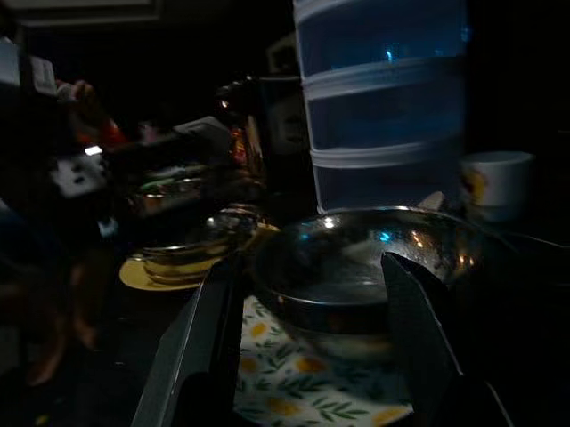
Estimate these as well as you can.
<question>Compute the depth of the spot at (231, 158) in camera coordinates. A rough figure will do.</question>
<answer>About 114 centimetres from the camera.</answer>
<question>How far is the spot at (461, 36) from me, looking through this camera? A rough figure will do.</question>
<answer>Its depth is about 50 centimetres.</answer>
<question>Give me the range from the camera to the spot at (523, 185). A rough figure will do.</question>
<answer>I'd estimate 46 centimetres.</answer>
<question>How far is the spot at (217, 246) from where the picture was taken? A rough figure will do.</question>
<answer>Estimated at 43 centimetres.</answer>
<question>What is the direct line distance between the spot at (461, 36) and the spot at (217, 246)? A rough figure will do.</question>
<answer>About 44 centimetres, straight-line.</answer>
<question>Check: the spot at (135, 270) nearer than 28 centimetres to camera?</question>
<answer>no</answer>
